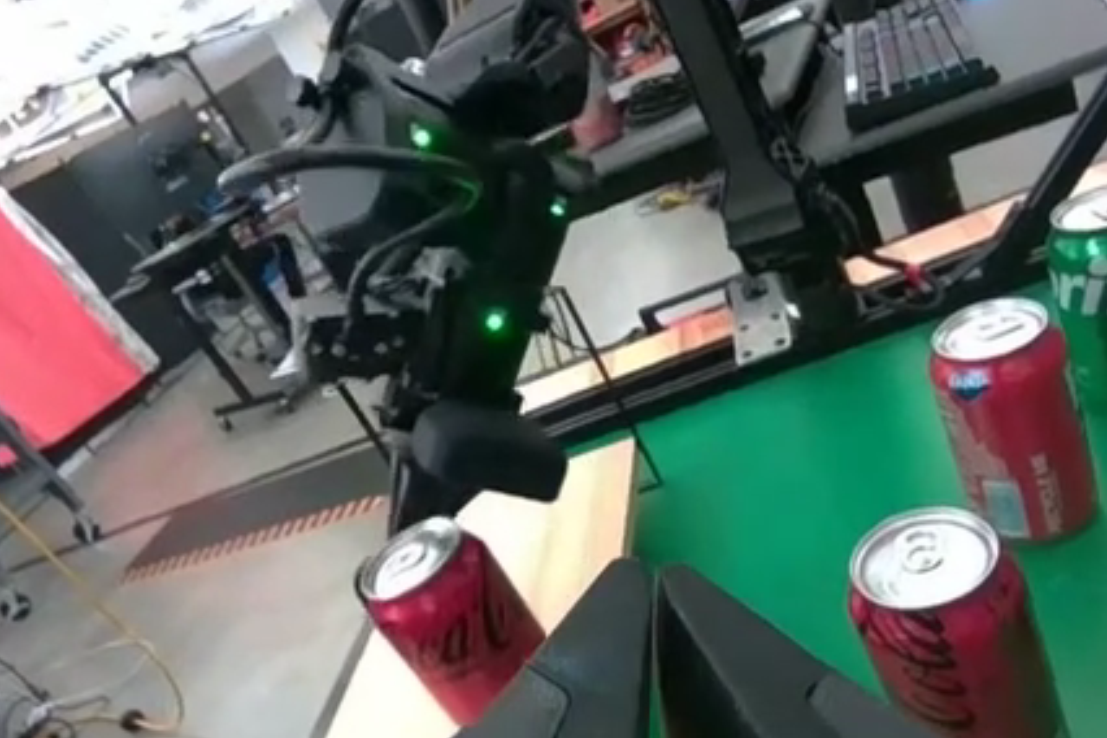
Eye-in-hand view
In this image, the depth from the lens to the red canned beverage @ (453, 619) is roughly 398 mm.
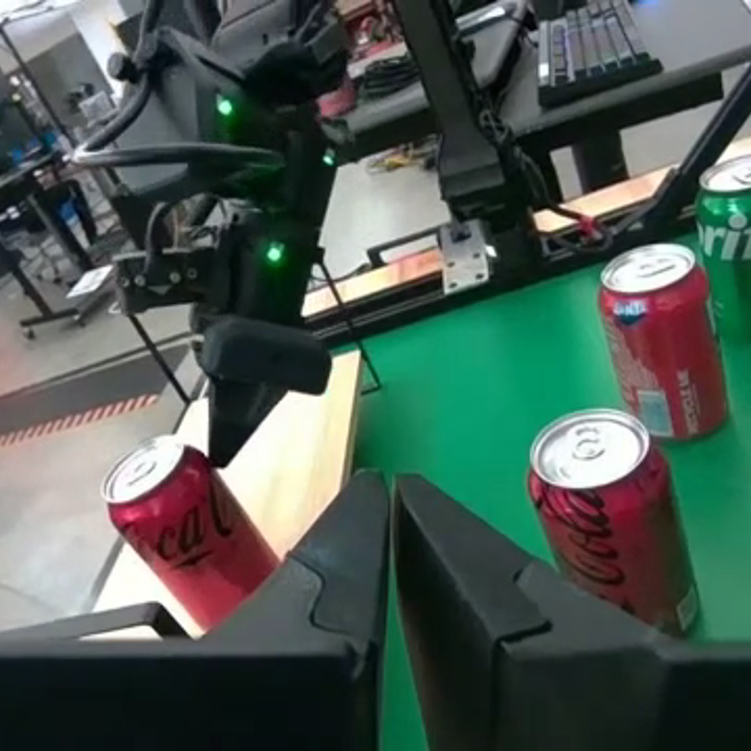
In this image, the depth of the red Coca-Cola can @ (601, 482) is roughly 297 mm.
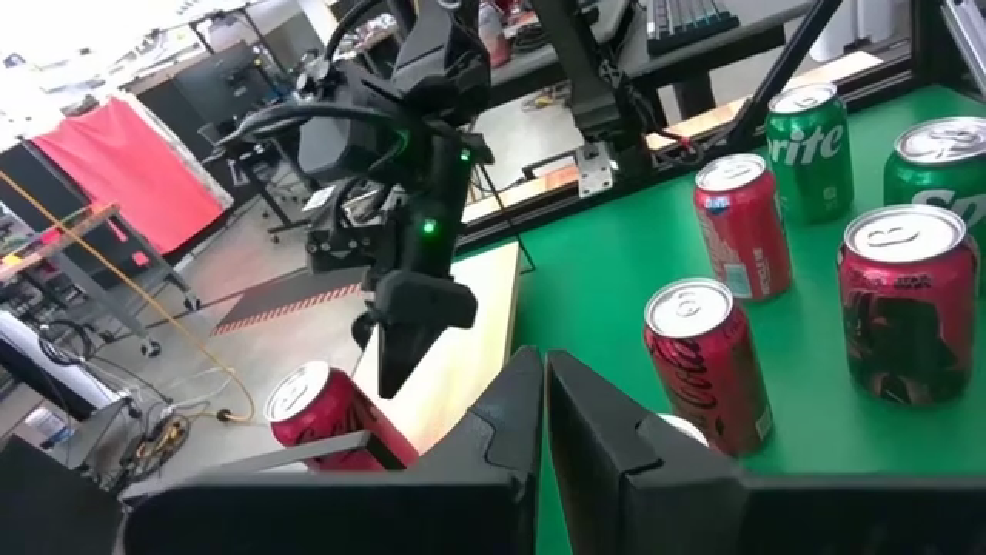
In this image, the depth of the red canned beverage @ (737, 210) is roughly 399 mm.
